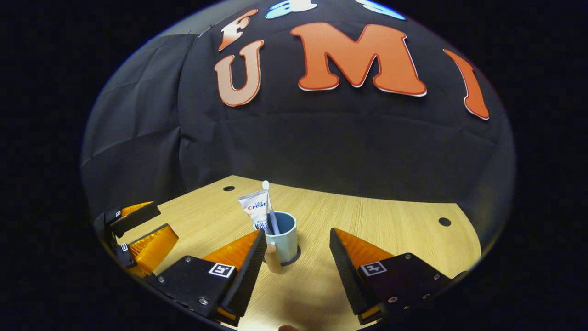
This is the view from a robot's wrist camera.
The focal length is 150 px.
Query: I need to know which of the point at (406, 134) and the point at (326, 272) is farther from the camera.
a. the point at (406, 134) b. the point at (326, 272)
Result: a
Query: From where this photo was taken, how far away is the point at (386, 159)?
a. 13.4 in b. 24.1 in
Result: a
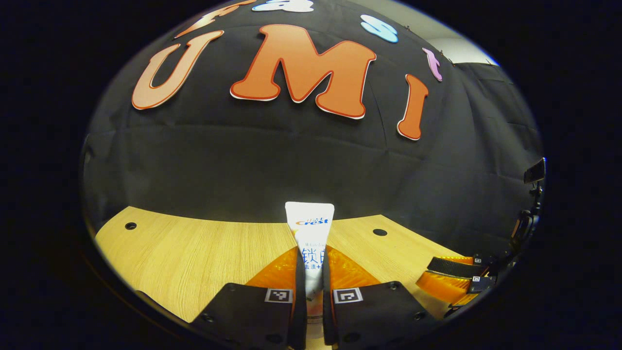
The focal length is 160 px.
Query: I need to know which of the point at (191, 140) and the point at (312, 284) is farther from the camera.
a. the point at (312, 284) b. the point at (191, 140)
Result: b
Query: From where this photo was taken, how far away is the point at (342, 178)?
a. 11.6 in b. 19.3 in
Result: b
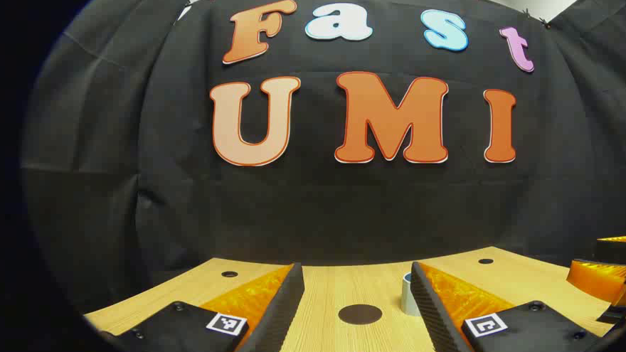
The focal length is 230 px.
Query: I need to know which of the point at (326, 285) and the point at (206, 35) is farther from the camera.
a. the point at (326, 285) b. the point at (206, 35)
Result: b
Query: From where this photo was taken, how far away is the point at (457, 208)?
a. 36.7 in b. 24.5 in
Result: b
